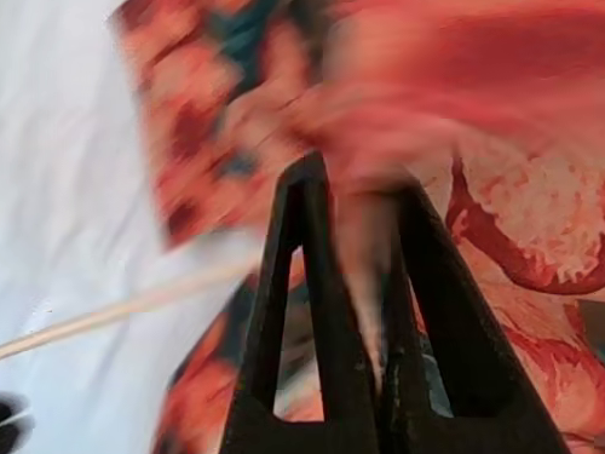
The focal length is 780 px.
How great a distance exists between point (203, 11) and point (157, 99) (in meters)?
0.068

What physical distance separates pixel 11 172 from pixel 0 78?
0.076 m

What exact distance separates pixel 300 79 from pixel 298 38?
0.025 m

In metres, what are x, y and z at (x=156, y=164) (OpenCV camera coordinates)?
(-0.098, -0.042, 0.513)

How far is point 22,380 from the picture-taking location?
0.606 meters

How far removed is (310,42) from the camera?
43.7 centimetres

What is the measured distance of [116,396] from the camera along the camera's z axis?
1.809ft

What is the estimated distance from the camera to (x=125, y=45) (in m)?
0.538

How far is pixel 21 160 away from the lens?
23.52 inches

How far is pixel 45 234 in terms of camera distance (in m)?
0.586

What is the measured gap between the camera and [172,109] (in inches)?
20.06

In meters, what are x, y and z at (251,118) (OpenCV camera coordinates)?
(-0.032, -0.066, 0.464)

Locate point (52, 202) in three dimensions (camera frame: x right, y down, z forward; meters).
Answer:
(-0.191, -0.018, 0.582)

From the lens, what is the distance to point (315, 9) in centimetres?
43.6

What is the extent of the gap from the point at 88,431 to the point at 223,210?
0.218m

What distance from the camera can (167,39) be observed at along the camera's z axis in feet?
1.682
